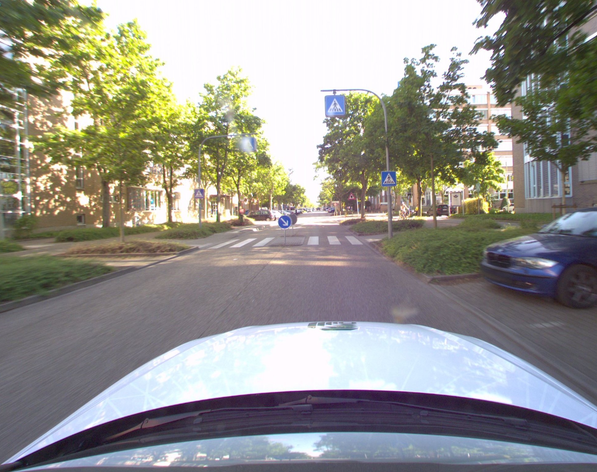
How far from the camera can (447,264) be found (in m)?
6.41

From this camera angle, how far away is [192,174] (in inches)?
1146

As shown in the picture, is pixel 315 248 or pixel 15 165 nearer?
pixel 315 248

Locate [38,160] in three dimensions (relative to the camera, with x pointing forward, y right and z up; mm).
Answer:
(19936, -15918, 4730)

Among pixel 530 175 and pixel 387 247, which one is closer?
pixel 387 247

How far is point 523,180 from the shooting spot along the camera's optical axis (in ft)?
79.1

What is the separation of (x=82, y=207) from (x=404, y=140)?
23206 mm

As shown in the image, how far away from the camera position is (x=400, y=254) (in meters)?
8.01

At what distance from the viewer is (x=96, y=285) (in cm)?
756

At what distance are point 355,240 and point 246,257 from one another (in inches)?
243

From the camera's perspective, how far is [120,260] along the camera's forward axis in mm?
11263

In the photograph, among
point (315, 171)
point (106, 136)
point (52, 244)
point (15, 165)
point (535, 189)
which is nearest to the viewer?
point (106, 136)

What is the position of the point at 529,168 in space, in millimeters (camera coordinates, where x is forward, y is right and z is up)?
(22449, 19201, 5481)

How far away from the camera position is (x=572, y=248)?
12.9 feet

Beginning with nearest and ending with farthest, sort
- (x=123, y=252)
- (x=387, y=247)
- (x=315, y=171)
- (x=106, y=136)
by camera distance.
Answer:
(x=387, y=247)
(x=106, y=136)
(x=123, y=252)
(x=315, y=171)

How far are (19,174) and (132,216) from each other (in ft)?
37.1

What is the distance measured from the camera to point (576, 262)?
3911 millimetres

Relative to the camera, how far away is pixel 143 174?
40.8 feet

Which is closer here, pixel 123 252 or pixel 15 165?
pixel 123 252

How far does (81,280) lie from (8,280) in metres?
1.40

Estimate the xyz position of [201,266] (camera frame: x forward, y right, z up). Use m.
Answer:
(9.11, -2.75, -0.84)

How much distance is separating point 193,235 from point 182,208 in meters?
24.3

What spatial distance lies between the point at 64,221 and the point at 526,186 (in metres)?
35.5
